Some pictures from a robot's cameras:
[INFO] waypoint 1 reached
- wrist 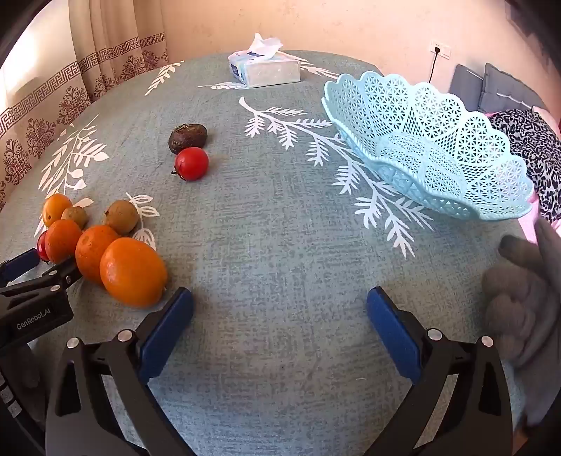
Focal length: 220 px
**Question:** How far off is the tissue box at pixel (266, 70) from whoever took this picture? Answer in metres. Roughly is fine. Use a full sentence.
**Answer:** Relative to the camera, the tissue box at pixel (266, 70) sits at a depth of 0.26m.

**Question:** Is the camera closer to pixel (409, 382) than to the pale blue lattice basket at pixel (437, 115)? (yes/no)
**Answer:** Yes

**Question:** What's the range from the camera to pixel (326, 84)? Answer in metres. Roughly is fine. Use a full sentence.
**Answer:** The estimated depth of pixel (326, 84) from the camera is 0.16m.

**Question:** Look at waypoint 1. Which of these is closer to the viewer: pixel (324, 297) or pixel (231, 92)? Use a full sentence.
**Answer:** When pixel (324, 297) and pixel (231, 92) are compared by distance to the camera, the closer is pixel (324, 297).

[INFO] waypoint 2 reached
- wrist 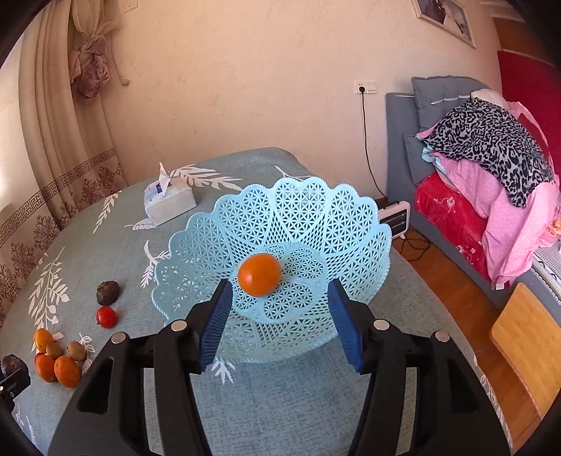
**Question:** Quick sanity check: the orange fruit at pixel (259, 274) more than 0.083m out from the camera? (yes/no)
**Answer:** Yes

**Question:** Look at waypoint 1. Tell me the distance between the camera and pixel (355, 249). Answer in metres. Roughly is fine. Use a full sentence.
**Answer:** Measured from the camera, pixel (355, 249) is 0.13m away.

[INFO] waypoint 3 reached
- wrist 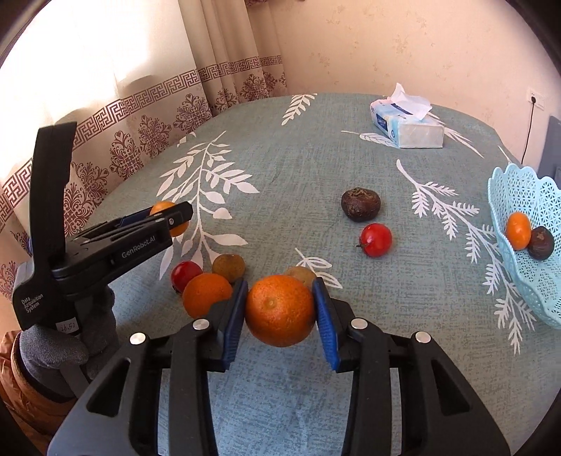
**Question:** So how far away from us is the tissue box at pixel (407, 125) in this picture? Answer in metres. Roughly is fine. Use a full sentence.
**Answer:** The tissue box at pixel (407, 125) is at a depth of 0.25m.

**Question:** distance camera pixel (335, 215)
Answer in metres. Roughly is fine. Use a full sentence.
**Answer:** Looking through the camera, pixel (335, 215) is about 0.21m away.

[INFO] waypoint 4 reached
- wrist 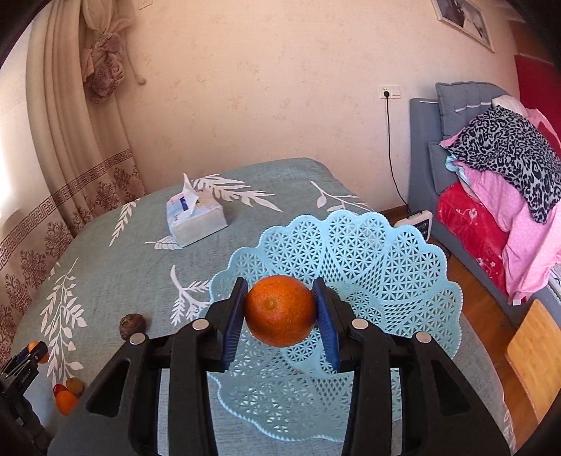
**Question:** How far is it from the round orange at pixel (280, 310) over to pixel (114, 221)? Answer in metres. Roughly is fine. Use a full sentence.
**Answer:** The distance separating the round orange at pixel (280, 310) and pixel (114, 221) is roughly 0.58m.

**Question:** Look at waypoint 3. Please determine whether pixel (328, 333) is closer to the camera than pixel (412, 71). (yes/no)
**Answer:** Yes

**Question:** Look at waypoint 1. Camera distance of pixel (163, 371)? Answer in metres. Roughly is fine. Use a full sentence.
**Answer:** The photo places pixel (163, 371) at a depth of 0.08m.

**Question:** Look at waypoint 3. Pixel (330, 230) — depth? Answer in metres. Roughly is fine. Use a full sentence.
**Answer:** Seen from the camera, pixel (330, 230) lies at a depth of 0.20m.

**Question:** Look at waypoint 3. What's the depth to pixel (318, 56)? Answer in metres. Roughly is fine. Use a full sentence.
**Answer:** Along the camera's viewing axis, pixel (318, 56) is 0.83m out.

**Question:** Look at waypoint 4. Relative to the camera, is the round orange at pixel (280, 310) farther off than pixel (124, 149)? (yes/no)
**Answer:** No

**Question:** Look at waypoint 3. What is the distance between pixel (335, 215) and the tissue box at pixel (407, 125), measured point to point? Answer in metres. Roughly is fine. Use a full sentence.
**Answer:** Measured in 3D, the distance from pixel (335, 215) to the tissue box at pixel (407, 125) is 0.20m.

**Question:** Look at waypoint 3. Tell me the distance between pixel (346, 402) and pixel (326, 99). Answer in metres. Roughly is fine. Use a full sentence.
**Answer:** Between pixel (346, 402) and pixel (326, 99), the distance is 0.54m.

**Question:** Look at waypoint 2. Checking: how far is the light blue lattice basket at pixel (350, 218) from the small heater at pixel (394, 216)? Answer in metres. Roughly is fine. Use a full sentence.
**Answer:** A straight line from the light blue lattice basket at pixel (350, 218) to the small heater at pixel (394, 216) would be 1.13m long.

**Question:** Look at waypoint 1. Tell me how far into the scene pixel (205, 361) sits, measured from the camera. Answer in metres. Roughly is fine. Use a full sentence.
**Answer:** Seen from the camera, pixel (205, 361) lies at a depth of 0.09m.

